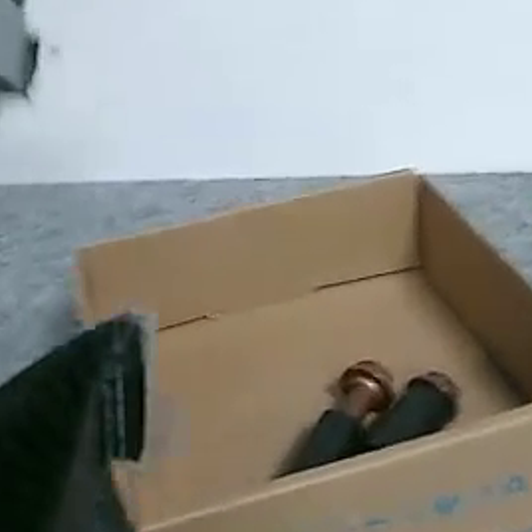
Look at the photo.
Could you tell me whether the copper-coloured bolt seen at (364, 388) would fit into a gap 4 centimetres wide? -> Yes
